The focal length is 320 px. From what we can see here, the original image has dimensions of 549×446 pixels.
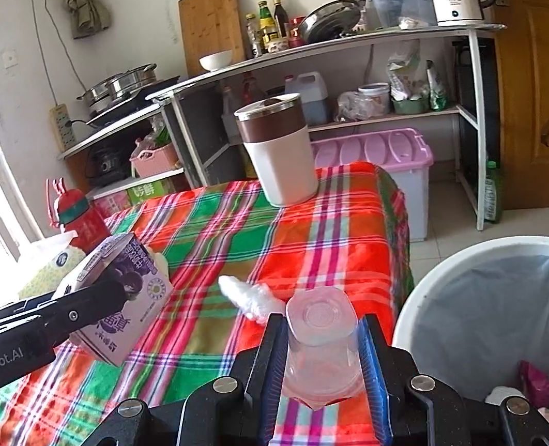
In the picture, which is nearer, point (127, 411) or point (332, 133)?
point (127, 411)

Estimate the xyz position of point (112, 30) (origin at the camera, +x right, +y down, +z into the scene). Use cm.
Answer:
(-93.6, -106.9, 136.8)

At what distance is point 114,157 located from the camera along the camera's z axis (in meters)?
1.348

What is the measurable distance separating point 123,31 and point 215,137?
909 mm

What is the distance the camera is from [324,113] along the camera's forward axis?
1.217 meters

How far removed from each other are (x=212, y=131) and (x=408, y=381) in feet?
4.307

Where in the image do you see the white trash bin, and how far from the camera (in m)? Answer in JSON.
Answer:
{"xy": [426, 306], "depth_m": 0.214}

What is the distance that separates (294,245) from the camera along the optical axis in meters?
0.335

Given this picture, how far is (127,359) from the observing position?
262 millimetres

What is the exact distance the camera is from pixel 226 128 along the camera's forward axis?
134.5 centimetres

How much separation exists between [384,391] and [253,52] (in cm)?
145.8

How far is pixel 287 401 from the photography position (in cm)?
18.7

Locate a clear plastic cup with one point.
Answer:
(321, 337)

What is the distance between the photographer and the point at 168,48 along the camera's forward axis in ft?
4.506

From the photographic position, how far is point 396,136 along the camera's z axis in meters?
1.094

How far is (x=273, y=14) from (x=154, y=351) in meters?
1.355

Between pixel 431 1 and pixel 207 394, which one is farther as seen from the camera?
pixel 431 1

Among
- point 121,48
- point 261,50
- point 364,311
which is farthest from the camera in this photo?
point 121,48

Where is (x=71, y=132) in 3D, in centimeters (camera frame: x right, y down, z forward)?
(-102.8, -46.3, 131.3)
